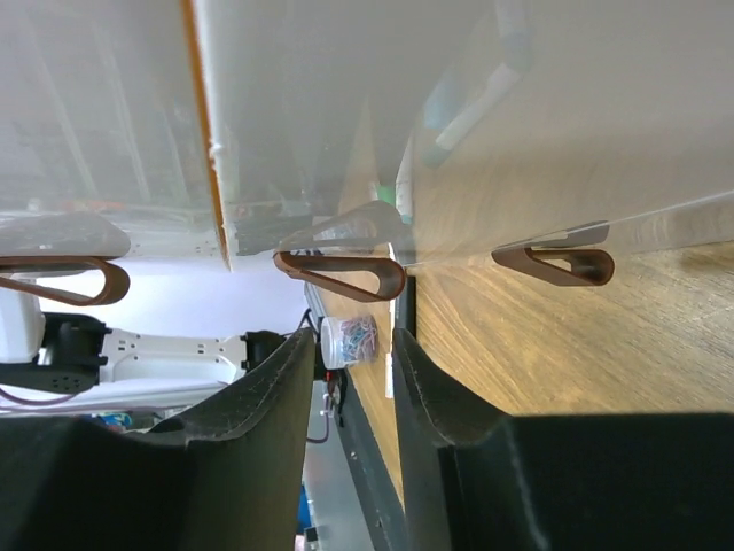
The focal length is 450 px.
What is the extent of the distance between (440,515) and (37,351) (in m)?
0.65

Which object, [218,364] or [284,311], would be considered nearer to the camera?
[218,364]

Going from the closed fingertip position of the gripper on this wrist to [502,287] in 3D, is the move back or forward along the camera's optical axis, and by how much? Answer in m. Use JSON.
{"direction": "forward", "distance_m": 0.116}

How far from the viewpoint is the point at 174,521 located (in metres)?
0.05

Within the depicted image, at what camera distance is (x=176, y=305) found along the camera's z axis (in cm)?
94.5

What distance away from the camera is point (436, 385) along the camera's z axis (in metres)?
0.09

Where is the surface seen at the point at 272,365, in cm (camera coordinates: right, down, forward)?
(-2.3, 2.1, 10.8)

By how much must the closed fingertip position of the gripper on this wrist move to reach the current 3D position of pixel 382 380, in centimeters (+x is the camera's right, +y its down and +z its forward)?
(2.0, 9.3, 34.6)

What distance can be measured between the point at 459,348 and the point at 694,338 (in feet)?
0.58

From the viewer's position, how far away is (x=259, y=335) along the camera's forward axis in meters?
0.72

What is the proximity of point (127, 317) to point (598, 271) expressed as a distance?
3.106 ft

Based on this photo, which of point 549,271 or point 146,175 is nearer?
point 146,175

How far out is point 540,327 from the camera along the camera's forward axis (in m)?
0.23

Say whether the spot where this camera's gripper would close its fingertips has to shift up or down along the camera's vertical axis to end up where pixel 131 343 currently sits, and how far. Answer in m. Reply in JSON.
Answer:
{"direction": "down", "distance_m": 0.072}

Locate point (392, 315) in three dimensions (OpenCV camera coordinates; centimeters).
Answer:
(2.1, 3.4, 41.9)

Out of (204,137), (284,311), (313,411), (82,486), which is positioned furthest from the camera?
(284,311)

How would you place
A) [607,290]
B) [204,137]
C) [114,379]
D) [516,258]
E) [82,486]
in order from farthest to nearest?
[114,379] > [607,290] > [516,258] > [204,137] > [82,486]

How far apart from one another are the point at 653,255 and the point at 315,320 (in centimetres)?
77.6

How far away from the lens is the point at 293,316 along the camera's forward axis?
104.5cm

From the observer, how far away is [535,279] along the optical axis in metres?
0.24

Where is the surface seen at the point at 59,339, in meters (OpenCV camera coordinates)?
(-0.405, 0.080, 0.580)

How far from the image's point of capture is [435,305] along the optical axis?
0.36 metres

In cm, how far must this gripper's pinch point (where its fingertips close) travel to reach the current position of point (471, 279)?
16.9

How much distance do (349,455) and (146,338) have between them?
0.34 metres

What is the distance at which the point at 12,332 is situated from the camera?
1.675 feet

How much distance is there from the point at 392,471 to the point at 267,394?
42.9 centimetres

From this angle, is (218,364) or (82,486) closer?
(82,486)
